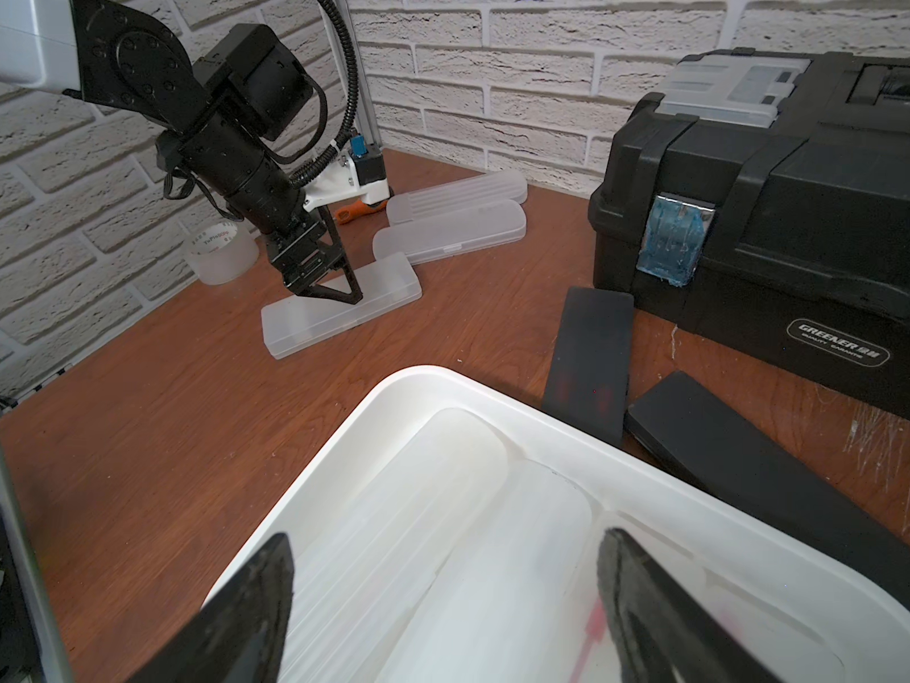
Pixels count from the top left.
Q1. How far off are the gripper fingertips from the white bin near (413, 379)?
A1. It's 23.5 centimeters.

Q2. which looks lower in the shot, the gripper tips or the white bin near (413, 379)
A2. In the shot, the gripper tips appear lower than the white bin near (413, 379).

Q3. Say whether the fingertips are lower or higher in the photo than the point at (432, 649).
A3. In the photo, the fingertips appear higher than the point at (432, 649).

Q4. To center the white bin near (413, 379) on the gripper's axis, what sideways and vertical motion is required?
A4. Go 3.3 centimeters left and 9.0 centimeters down.

